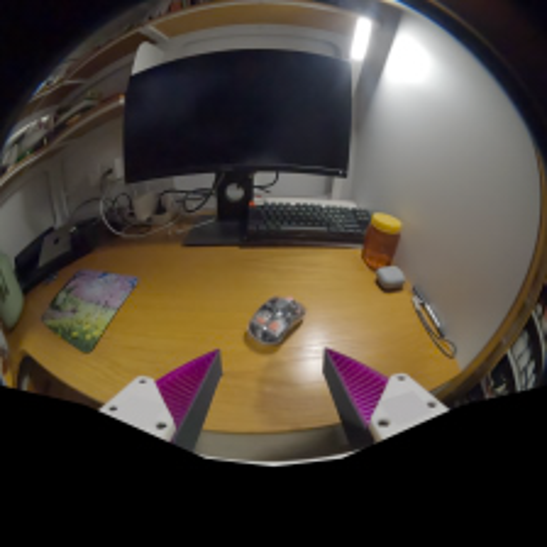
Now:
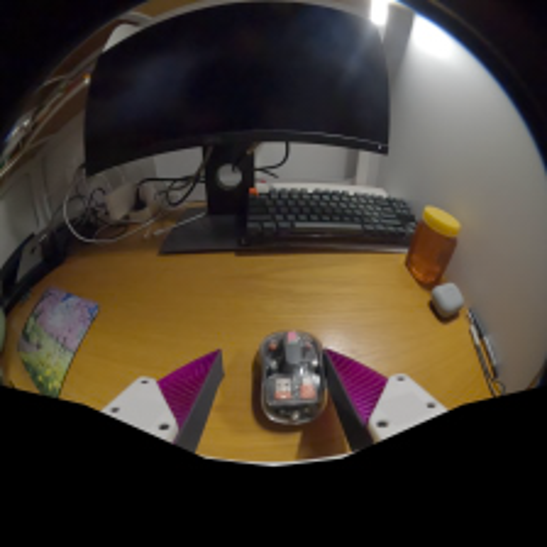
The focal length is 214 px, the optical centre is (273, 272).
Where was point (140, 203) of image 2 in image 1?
[161, 209]
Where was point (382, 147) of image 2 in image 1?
[342, 172]
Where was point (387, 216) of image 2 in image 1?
[349, 221]
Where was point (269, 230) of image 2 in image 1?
[262, 231]
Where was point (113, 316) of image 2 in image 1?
[151, 284]
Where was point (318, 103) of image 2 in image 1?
[297, 144]
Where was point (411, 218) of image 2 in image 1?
[370, 223]
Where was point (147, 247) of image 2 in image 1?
[172, 242]
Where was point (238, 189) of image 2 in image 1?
[241, 202]
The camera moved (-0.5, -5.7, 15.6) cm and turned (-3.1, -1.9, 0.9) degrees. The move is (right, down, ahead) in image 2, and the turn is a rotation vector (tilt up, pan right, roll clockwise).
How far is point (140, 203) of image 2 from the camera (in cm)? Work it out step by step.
Same point in image 1: (161, 209)
Lens distortion: too large to triangulate
Depth ≈ 46.7 cm
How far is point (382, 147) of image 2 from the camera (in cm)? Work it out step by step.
Same point in image 1: (342, 172)
Lens distortion: too large to triangulate
Depth ≈ 27.3 cm
